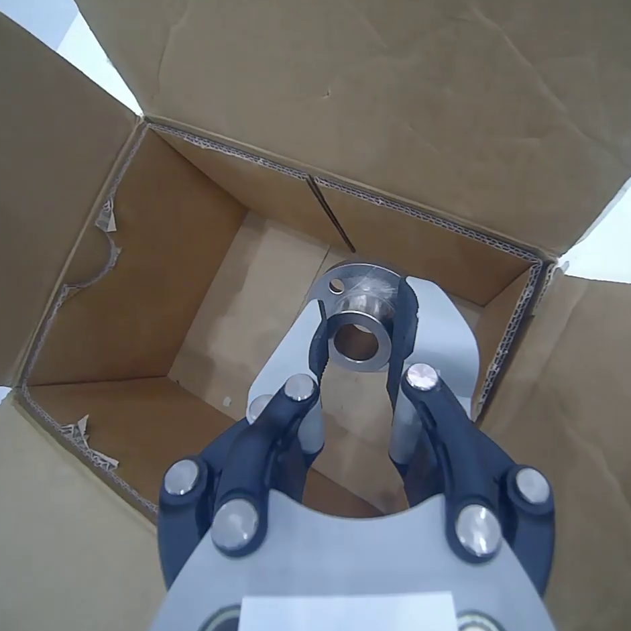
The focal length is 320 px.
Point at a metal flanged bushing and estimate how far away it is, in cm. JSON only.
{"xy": [365, 283], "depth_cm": 13.8}
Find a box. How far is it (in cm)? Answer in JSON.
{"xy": [446, 126], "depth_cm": 13.5}
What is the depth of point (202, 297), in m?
0.38
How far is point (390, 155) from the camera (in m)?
0.17
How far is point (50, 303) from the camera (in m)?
0.24
